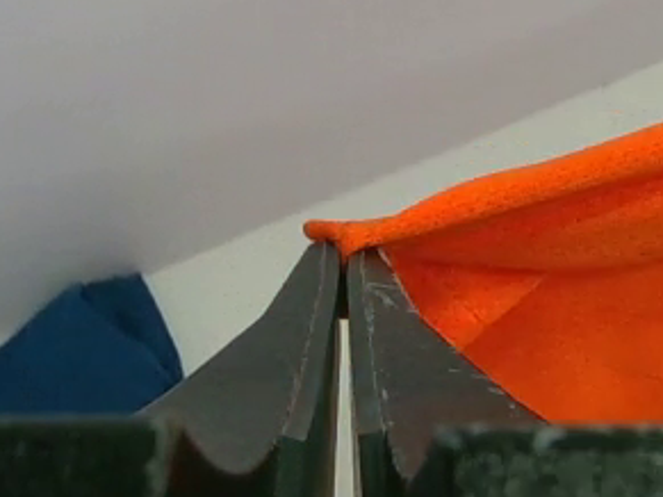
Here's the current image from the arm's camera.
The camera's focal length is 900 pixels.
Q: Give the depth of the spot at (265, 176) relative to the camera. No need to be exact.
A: about 82cm
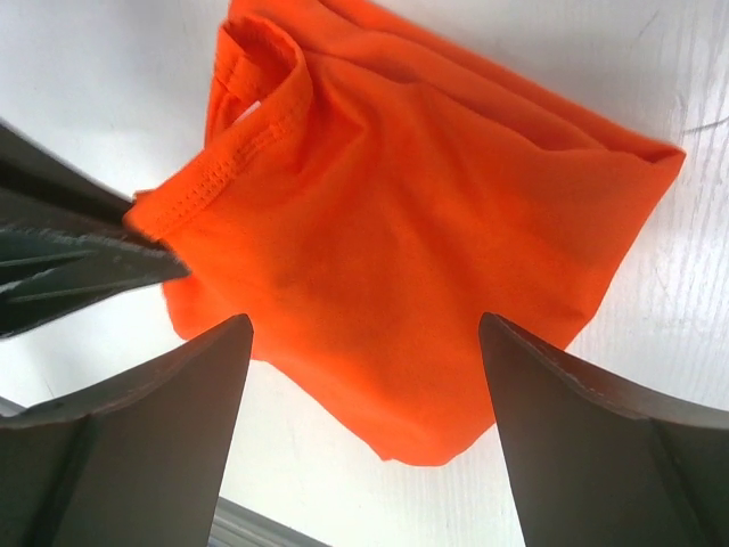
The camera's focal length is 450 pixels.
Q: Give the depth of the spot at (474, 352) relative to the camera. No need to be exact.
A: about 20cm
